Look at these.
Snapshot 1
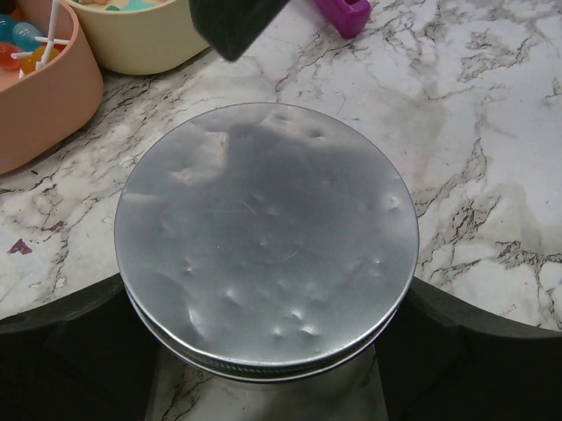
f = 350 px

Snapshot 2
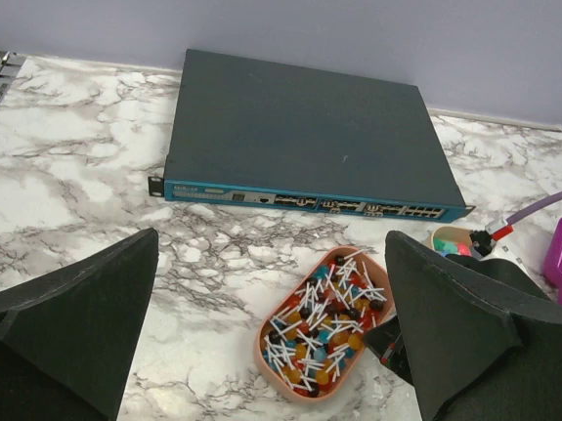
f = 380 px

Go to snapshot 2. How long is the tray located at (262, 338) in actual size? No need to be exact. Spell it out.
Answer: nineteen centimetres
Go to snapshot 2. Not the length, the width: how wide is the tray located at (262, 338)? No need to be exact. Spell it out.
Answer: ten centimetres
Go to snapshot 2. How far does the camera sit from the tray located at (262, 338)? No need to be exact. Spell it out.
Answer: forty-two centimetres
